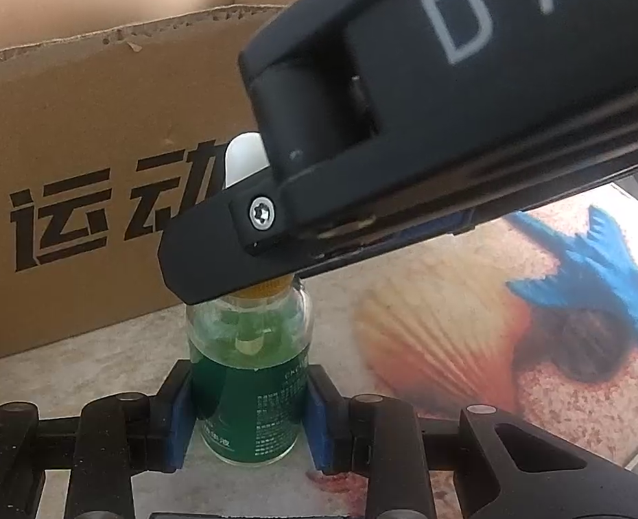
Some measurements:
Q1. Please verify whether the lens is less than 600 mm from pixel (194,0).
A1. Yes

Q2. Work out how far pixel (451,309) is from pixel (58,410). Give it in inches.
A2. 6.0 in

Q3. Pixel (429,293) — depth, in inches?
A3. 8.3 in

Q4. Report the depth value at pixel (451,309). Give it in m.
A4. 0.205 m

